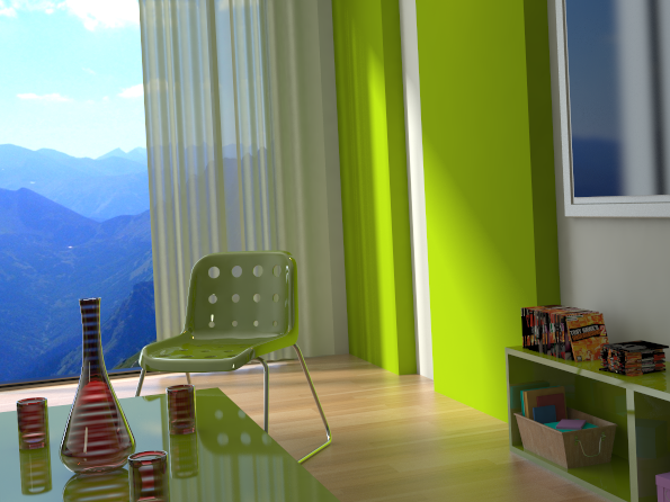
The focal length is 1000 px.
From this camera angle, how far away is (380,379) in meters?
5.20

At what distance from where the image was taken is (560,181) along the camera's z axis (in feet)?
12.1

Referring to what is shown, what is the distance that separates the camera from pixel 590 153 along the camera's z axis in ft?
11.2

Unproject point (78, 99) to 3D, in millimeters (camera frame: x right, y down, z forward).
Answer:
(-2905, -1729, 11628)

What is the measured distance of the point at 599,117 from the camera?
335cm

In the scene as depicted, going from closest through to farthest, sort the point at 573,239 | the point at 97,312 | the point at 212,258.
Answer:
the point at 97,312, the point at 573,239, the point at 212,258

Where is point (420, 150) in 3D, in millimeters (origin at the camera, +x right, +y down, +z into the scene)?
(436, -514, 5060)

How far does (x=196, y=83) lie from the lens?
5710 millimetres

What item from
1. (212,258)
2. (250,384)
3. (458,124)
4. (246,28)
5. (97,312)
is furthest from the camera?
(246,28)

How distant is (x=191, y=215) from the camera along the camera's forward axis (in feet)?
18.9

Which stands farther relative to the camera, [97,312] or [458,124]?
[458,124]

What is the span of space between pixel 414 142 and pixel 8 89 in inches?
299

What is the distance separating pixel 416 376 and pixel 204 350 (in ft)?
5.67

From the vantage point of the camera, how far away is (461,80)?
168 inches

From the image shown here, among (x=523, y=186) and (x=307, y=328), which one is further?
(x=307, y=328)

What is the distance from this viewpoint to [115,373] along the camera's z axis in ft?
19.0

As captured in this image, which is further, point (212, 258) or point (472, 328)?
point (472, 328)

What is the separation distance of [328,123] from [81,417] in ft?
13.0

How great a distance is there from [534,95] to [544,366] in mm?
1015

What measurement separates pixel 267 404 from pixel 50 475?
1.23 m

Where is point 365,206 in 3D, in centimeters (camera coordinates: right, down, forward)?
(17, -25, 566)

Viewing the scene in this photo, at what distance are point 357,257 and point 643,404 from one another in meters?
3.16

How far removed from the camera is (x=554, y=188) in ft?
12.3
